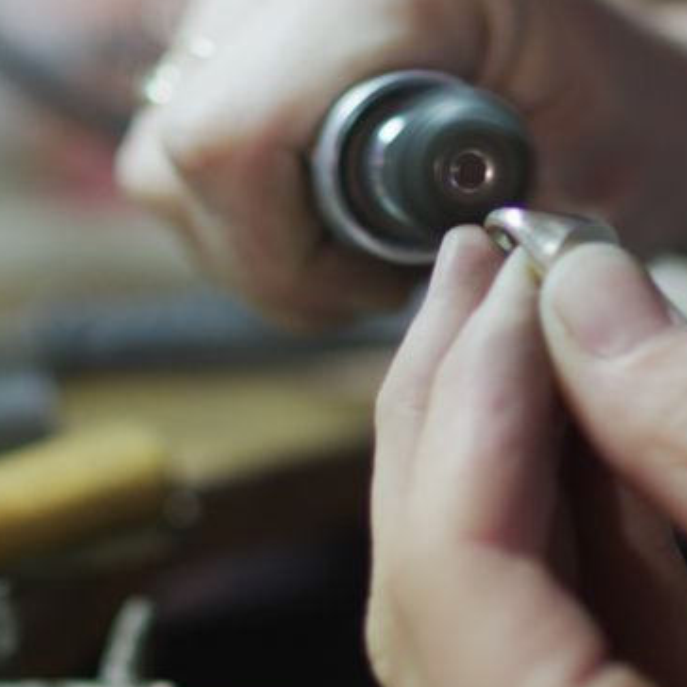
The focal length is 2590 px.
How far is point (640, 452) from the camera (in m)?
0.248
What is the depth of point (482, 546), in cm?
24.7
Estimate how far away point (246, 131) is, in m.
0.353
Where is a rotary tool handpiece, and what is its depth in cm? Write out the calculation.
Location: (418, 163)
Opposite edges: (314, 193), (525, 133)
Size in the image = sqrt((525 - 314)**2 + (193 - 133)**2) = 219 px
Actual size ~ 2.7 cm
Distance from the camera = focal length * actual size / size in the image = 2590 * 2.7 / 219 = 31.9 cm
